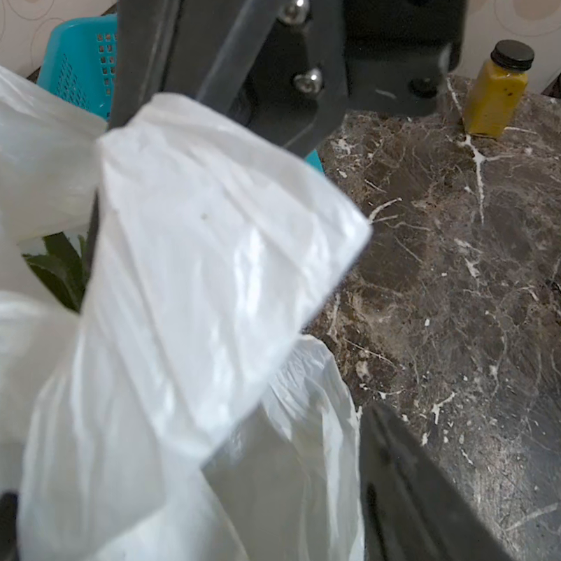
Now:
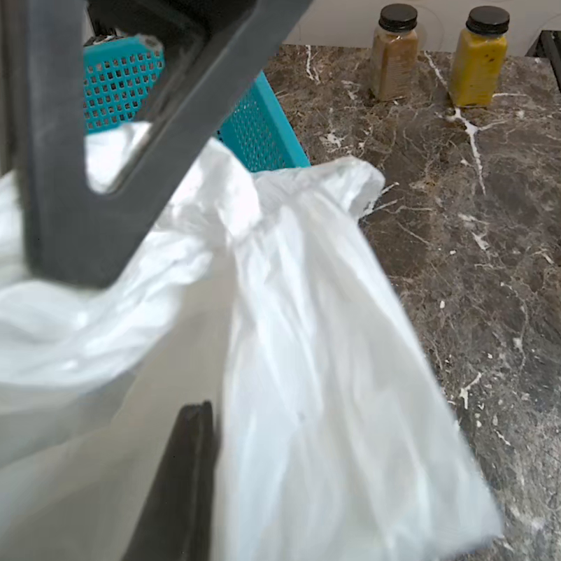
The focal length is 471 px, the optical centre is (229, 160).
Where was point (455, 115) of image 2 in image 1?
[465, 141]
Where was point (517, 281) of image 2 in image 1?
[501, 312]
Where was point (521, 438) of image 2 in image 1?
[483, 459]
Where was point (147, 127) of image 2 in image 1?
moved
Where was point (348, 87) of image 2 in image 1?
hidden
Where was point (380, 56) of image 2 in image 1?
hidden
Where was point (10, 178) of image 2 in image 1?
moved
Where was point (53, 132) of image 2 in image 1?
moved
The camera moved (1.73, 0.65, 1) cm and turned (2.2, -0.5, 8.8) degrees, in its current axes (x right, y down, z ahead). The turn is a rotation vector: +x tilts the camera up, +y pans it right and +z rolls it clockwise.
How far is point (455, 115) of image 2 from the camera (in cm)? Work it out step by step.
Match in image 1: (465, 141)
Lens distortion: small
Without the rotation = (465, 141) rotated by (-2.2, 0.5, -8.8) degrees = (465, 123)
Shift in x = 465 - 455 = 10 px
Pixels from centre = 465 - 229 = 236 px
Depth = (focal length * move right - pixels from centre * move ahead) / shift = (471 * 1.73 - 236 * 1) / 10 = (814.83 - 236) / 10 = 578.83 / 10 = 57.9 cm
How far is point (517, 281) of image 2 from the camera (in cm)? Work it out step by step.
Match in image 1: (501, 312)
Lens distortion: small, but non-square pixels can throw off triangulation
Depth by eye: about 41.7 cm
